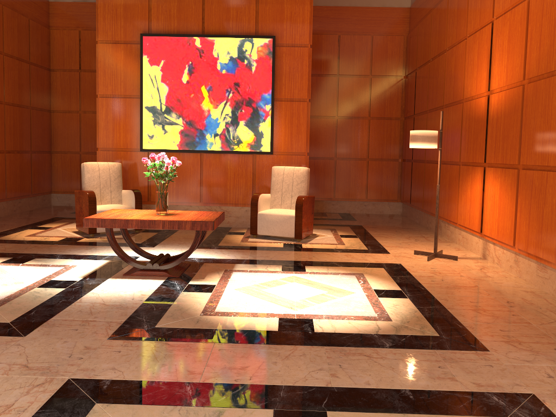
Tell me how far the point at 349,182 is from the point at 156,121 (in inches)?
159

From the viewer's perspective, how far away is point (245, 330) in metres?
3.10

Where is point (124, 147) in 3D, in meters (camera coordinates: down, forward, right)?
(-0.63, 7.30, -2.33)

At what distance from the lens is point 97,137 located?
7.33 meters

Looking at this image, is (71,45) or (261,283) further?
(71,45)

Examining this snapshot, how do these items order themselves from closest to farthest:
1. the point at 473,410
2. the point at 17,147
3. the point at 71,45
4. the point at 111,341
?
the point at 473,410 → the point at 111,341 → the point at 17,147 → the point at 71,45

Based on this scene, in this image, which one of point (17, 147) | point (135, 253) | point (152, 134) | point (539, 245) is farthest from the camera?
point (17, 147)

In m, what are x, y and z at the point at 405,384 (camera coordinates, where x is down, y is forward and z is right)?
(0.98, 2.42, 0.64)

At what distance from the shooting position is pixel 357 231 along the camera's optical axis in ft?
23.8

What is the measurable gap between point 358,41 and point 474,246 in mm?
4995

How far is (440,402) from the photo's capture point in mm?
2247

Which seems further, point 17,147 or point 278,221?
point 17,147

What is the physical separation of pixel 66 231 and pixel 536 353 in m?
5.88

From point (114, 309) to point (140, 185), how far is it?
4085 millimetres

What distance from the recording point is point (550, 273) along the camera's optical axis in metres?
4.12

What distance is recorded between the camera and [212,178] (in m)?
7.30

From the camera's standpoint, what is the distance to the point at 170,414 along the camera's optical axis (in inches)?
82.4

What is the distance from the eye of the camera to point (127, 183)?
7335mm

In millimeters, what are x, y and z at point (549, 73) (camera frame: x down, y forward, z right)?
(-1002, 4147, 2342)

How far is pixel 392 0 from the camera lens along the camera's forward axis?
9.22m

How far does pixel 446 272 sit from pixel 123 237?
324 cm

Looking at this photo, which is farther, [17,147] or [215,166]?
[17,147]

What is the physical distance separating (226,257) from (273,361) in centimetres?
266
